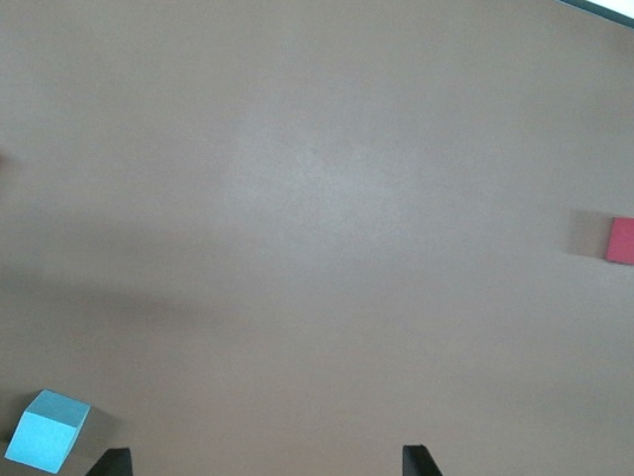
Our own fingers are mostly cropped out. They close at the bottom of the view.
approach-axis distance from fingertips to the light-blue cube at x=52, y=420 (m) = 0.335
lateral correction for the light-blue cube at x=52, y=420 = left
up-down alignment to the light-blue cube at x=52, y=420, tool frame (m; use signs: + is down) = 0.129
